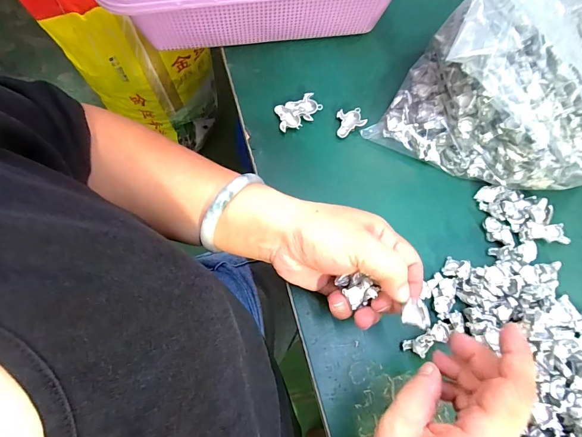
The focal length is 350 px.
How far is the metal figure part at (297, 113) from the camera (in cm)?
34.5
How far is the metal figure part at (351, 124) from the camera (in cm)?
34.6
